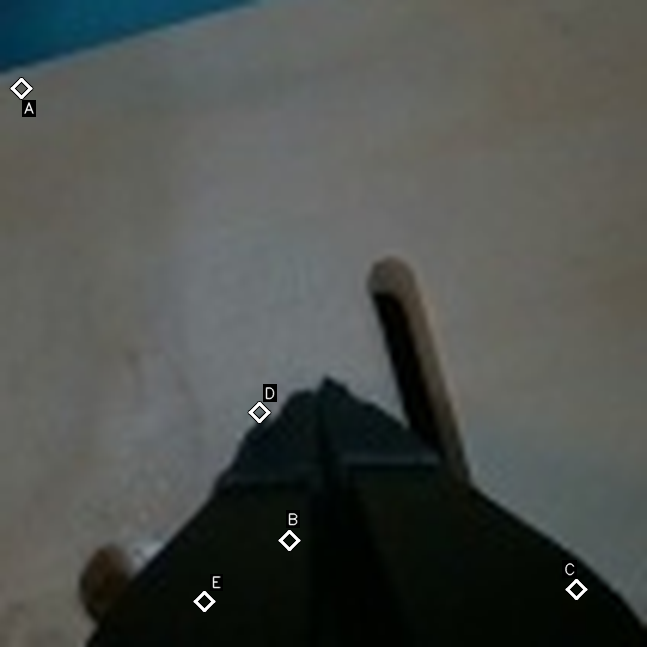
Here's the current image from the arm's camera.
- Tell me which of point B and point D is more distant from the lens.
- point D
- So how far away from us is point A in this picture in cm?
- 15.1 cm
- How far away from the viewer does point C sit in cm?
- 9.0 cm
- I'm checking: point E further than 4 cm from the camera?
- yes
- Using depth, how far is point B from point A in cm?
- 8.1 cm
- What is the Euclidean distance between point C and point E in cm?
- 3.5 cm
